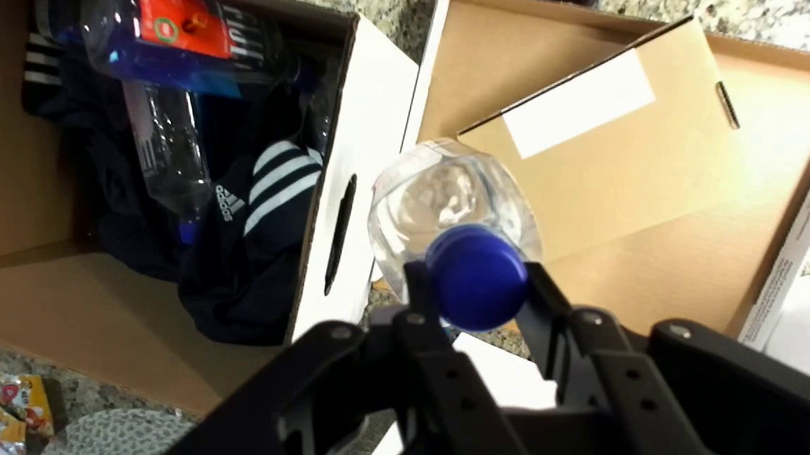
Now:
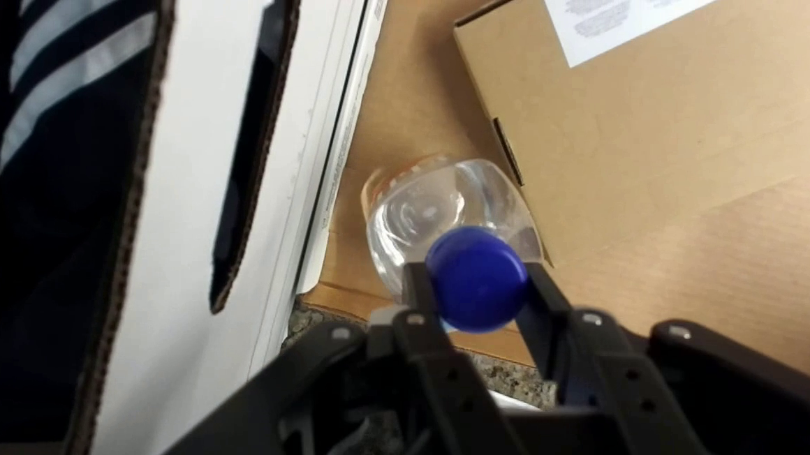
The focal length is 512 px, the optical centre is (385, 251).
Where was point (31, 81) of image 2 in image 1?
[258, 203]
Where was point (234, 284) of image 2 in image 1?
[334, 279]
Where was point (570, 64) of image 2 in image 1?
[522, 157]
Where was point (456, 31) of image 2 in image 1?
[458, 137]
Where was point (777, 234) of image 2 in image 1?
[675, 252]
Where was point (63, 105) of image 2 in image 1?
[271, 213]
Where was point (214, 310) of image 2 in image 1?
[325, 293]
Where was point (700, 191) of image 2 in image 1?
[601, 230]
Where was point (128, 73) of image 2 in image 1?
[294, 201]
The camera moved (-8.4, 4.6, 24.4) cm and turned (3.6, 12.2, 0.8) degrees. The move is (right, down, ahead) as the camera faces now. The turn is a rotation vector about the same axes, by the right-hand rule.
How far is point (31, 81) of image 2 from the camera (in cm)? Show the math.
In image 1: (258, 203)
Lens distortion: small
Corrected for the turn = (258, 203) rotated by (-3.6, -12.2, -0.8) degrees = (134, 236)
Parallax in y = 236 - 81 = 155 px
Pixels from centre = 236 - 251 = -15 px
Depth = (focal length × move down - pixels from centre × move ahead) / parallax = (512 × 4.6 - (-15) × 24.4) / 155 = (2355.2 - (-366)) / 155 = 2721.2 / 155 = 17.6 cm
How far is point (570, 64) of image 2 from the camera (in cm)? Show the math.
In image 1: (522, 157)
Lens distortion: small
Corrected for the turn = (522, 157) rotated by (-3.6, -12.2, -0.8) degrees = (408, 191)
Parallax in x = 408 - 570 = -162 px
Pixels from centre = 408 - 385 = 23 px
Depth = (focal length × move right - pixels from centre × move ahead) / parallax = (512 × (-8.4) - 23 × 24.4) / (-162) = (-4300.8 - 561.2) / (-162) = -4862 / (-162) = 30.0 cm
